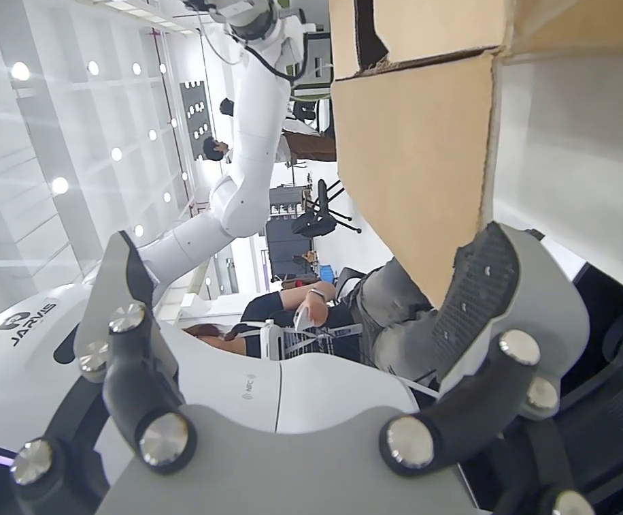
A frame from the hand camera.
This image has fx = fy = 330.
Q: For this image, determine the depth of the surface at <575, 177>. Give it in inches.
A: 10.2 in.
Q: How far away does the surface at <130, 396> sit from the point where this was shot (inches)?
A: 2.7 in.
Q: Please tell me the depth of the surface at <597, 439> as seen from the camera. Give it in inches.
A: 22.0 in.
Q: distance from camera to the surface at <18, 206> (inches)?
A: 152.1 in.
Q: Do you think the surface at <1, 197> or the surface at <325, 468> is closer to the camera?
A: The surface at <325, 468>.
Q: i need the depth for the surface at <540, 314>
Give it in inches.
A: 3.0 in.
